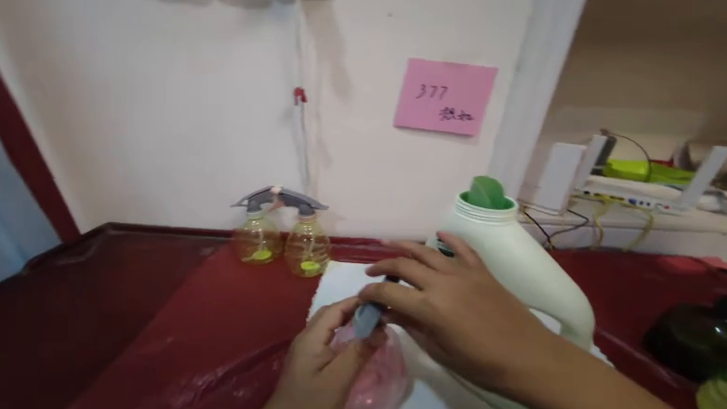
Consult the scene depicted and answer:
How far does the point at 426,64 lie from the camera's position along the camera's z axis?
1.348ft

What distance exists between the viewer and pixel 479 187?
28.4 centimetres

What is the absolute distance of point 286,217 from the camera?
0.616m

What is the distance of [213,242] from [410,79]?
55.4 centimetres

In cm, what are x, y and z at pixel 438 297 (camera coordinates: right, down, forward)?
(5.0, 8.1, 21.5)

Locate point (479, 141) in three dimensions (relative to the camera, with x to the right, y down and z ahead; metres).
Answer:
(0.198, -0.143, 0.487)

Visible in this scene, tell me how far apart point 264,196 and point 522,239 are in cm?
39.6

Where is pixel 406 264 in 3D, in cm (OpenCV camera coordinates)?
(3.4, 6.2, 24.9)

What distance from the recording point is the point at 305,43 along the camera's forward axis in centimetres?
39.6

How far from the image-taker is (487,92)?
434 millimetres

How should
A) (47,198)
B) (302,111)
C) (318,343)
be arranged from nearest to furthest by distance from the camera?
(318,343), (302,111), (47,198)

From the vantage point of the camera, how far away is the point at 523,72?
41.2cm

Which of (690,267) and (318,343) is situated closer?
(318,343)

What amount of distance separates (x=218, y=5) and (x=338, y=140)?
1.021 feet

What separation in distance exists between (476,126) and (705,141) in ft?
3.231

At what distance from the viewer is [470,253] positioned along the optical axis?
0.261 m

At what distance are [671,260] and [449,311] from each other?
2.292ft

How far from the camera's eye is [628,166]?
825 mm

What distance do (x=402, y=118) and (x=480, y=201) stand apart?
0.849ft

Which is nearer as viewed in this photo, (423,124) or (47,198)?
(423,124)

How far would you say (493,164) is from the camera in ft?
1.670

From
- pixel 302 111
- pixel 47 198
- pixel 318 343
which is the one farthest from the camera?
pixel 47 198
